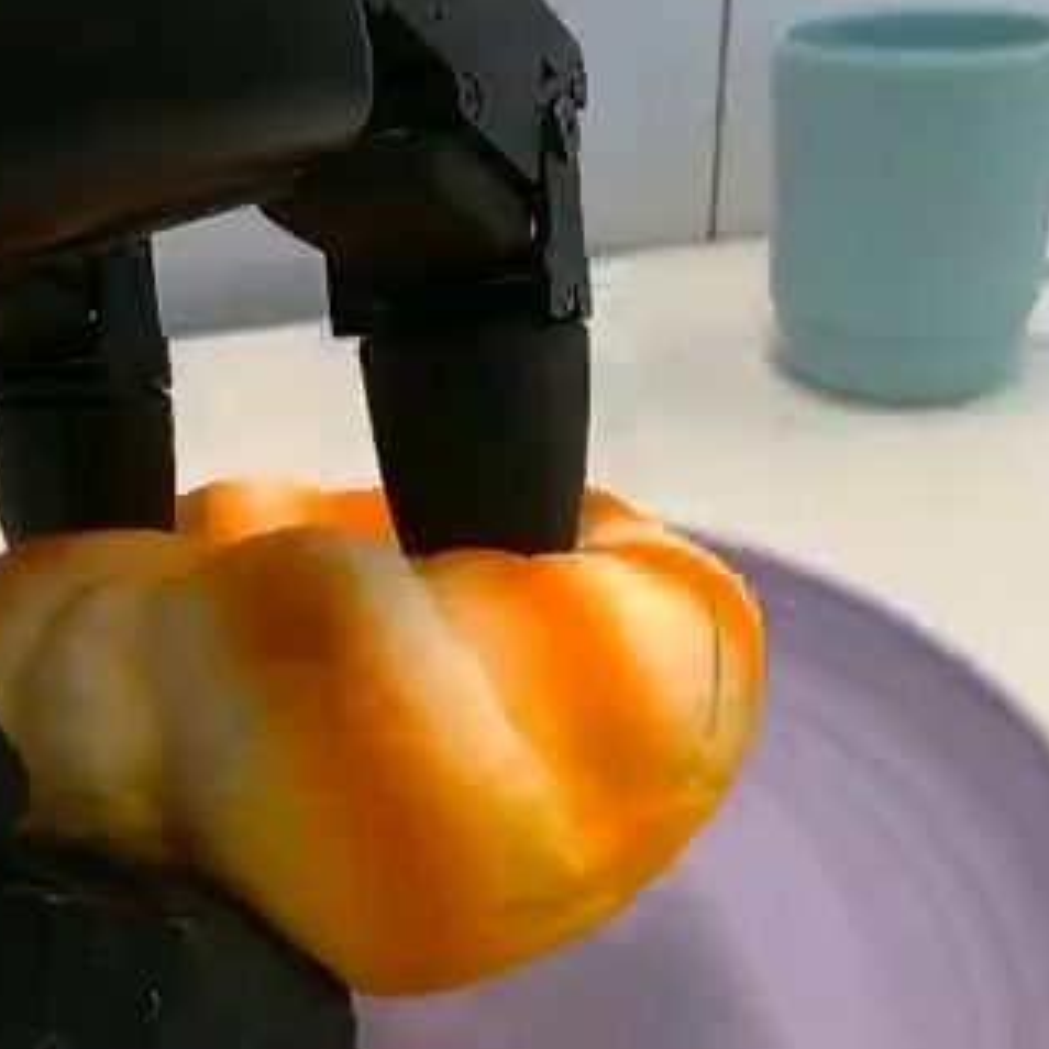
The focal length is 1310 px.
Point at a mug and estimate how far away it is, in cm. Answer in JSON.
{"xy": [935, 202], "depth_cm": 32.4}
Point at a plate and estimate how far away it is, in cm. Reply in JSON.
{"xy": [902, 1001], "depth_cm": 18.3}
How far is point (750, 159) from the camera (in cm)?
47.8
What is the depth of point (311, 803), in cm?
10.8
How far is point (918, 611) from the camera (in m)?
0.27
